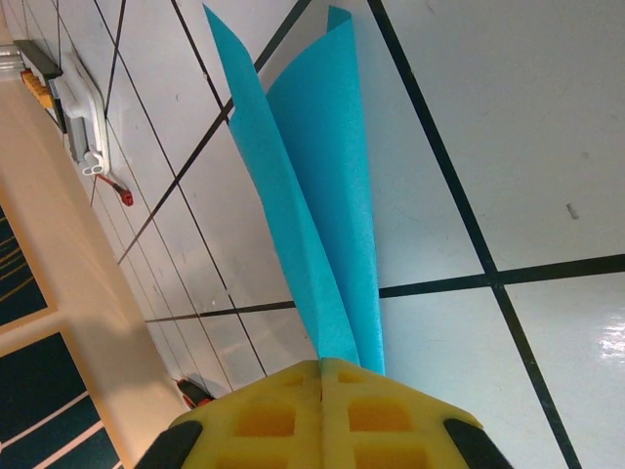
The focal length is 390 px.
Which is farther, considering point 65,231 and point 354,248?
point 65,231

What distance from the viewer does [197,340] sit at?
1.276 ft

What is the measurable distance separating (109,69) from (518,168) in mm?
308

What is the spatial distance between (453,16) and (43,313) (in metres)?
0.705

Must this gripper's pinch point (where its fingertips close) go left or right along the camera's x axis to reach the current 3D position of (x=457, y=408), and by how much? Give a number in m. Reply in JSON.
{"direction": "right", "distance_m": 0.023}

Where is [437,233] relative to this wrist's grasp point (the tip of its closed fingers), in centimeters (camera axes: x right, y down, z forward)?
(3.5, -3.6, 2.3)

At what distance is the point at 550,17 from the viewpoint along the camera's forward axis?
76 millimetres

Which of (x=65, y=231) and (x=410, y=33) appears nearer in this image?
(x=410, y=33)

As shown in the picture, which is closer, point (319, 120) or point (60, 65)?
point (319, 120)

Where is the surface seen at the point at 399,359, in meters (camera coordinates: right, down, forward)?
(0.034, 0.047, 0.151)

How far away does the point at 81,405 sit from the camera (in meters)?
0.601

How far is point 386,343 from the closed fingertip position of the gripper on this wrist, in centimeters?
6.7

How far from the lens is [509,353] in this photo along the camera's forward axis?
111mm

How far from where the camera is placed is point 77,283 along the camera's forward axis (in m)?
0.630

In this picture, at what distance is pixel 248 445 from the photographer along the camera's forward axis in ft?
0.191

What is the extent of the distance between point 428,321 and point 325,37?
97 mm

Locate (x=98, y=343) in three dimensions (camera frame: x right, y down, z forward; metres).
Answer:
(-0.351, 0.172, 0.628)

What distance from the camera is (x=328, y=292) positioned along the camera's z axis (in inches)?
5.08

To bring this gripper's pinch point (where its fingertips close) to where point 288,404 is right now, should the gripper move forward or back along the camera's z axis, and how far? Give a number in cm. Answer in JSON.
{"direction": "back", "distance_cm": 2.3}

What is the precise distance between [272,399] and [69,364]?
26.49 inches

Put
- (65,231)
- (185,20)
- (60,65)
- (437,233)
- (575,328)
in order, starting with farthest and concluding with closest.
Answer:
1. (65,231)
2. (60,65)
3. (185,20)
4. (437,233)
5. (575,328)

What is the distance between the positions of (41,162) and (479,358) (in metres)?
0.738

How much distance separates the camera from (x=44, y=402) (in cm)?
57.9

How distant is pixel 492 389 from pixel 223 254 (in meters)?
0.178

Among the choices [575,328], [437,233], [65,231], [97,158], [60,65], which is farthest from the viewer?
[65,231]

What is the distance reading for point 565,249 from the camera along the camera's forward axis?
89 mm

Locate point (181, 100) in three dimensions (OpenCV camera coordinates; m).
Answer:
(-0.074, -0.078, 0.216)
